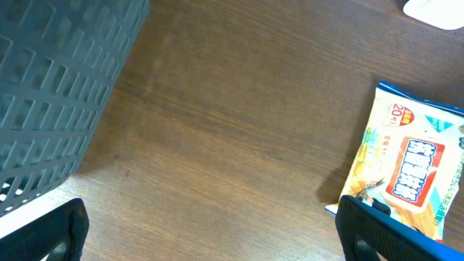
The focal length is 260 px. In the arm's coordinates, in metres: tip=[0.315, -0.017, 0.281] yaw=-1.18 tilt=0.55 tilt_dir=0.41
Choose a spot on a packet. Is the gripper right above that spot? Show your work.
Packet: at (404, 176)
Going straight down, the gripper lands at: (214, 161)
Error right in the image ≈ 0.270 m
Error up in the image ≈ -0.017 m
Image right, in the arm's axes = (cos(yaw), sin(yaw)) = (cos(-1.18), sin(-1.18)) = (0.381, -0.925)
Image up, in the arm's axes = (-sin(yaw), cos(yaw)) = (0.925, 0.381)
Move = error right × image right + error up × image up = 0.270 × (0.381, -0.925) + (-0.017) × (0.925, 0.381) = (0.087, -0.256) m
Target = tip + move = (0.315, -0.017) + (0.087, -0.256) = (0.402, -0.273) m
Distance to move = √(0.087² + (-0.256)²) = 0.270 m
Lined up (within 0.02 m)? 0.270 ≥ 0.02, so no
